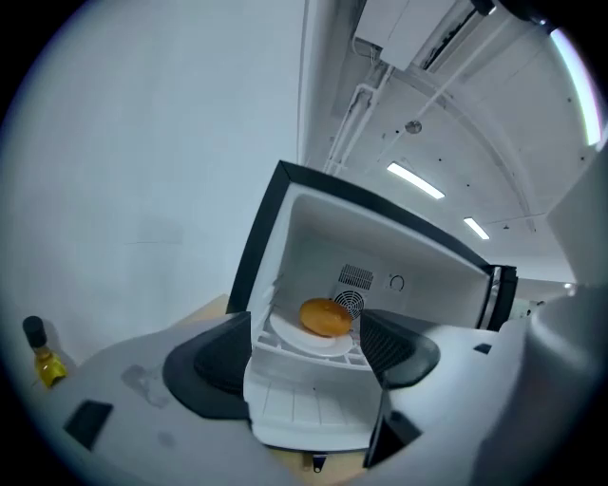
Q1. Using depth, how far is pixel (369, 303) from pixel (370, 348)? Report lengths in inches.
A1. About 11.6 in.

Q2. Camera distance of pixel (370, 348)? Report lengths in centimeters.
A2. About 6.9 cm.

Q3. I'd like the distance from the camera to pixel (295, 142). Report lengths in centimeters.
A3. About 116.1 cm.

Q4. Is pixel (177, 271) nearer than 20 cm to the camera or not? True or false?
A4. False.

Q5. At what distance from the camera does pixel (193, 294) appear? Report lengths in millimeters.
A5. About 450 mm.

